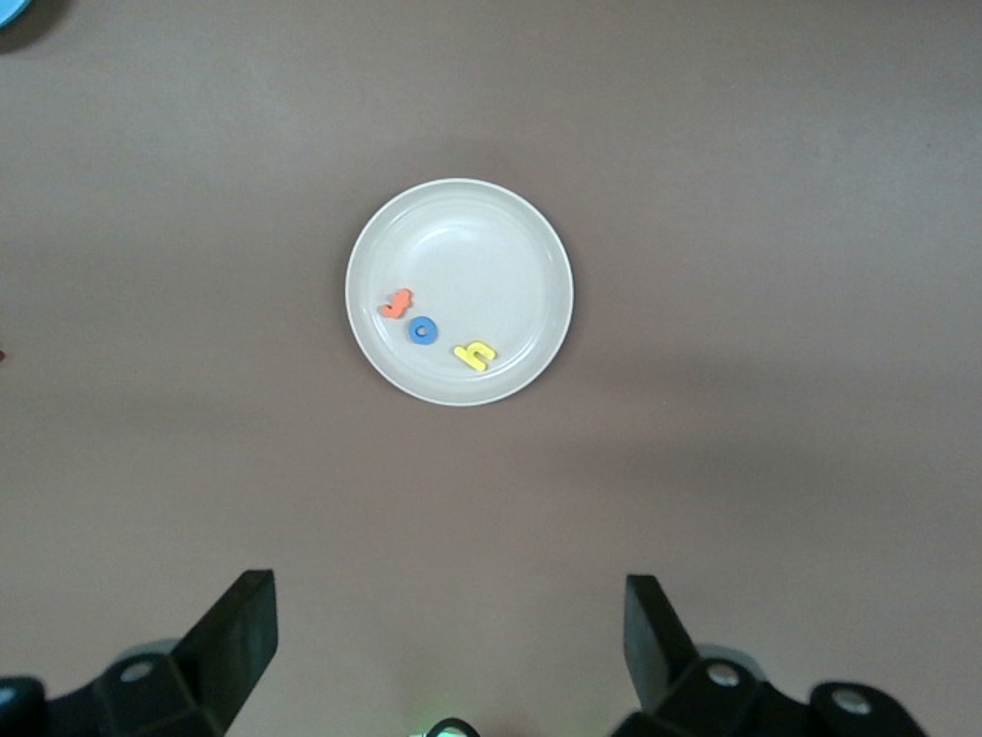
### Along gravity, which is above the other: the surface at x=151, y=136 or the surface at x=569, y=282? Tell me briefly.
It's the surface at x=569, y=282.

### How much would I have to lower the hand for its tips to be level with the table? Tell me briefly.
I'd estimate 39.8 centimetres.

